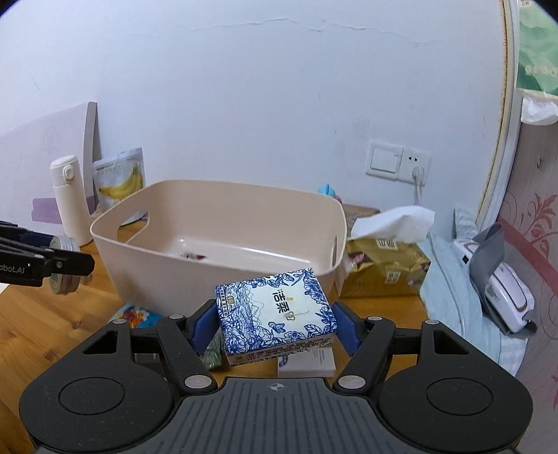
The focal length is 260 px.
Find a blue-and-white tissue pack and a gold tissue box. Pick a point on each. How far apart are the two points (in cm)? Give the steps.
Blue-and-white tissue pack: at (277, 314), depth ≈ 12.8 cm
Gold tissue box: at (383, 269), depth ≈ 32.7 cm
Gap in the image plane ≈ 14.3 cm
Depth gap = 32.7 - 12.8 = 19.9 cm
Straight-line distance = √(gap in the image plane² + depth gap²) = √(14.3² + 19.9²) = 24.5 cm
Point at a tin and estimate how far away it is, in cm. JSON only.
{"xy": [65, 284], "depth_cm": 16.2}
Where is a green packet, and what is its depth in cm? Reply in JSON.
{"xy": [212, 354], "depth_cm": 23.3}
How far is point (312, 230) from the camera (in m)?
0.40
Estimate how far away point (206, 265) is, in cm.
21.3
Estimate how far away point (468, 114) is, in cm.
48.0
